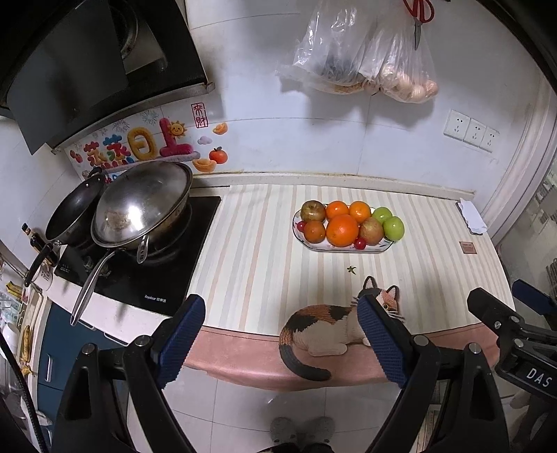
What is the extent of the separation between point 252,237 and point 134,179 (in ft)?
1.150

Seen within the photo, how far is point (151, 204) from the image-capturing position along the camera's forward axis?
422mm

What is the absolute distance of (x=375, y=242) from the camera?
1.608 ft

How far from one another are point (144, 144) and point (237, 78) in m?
0.403

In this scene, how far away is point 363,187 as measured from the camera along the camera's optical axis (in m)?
0.663

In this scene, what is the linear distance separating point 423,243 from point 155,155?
91.7cm

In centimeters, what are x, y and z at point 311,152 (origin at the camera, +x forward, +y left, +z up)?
(60.2, -9.3, 25.0)

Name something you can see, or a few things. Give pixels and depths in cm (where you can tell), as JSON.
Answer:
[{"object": "steel wok", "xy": [139, 208], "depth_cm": 40.2}, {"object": "black pan", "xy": [70, 212]}, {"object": "oval white plate", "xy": [348, 248], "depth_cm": 51.3}]

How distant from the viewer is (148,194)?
0.432 metres

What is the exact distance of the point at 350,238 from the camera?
0.479 m

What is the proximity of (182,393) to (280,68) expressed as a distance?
4.839 ft

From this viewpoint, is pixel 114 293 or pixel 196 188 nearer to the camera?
pixel 114 293

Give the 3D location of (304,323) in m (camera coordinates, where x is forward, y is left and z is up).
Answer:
(0.414, -0.051, -0.181)

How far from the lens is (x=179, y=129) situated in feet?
1.808

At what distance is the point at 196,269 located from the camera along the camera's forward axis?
50.6 cm

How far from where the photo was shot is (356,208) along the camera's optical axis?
1.760 feet

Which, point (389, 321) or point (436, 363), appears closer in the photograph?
point (436, 363)

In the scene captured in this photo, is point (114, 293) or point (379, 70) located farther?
point (114, 293)
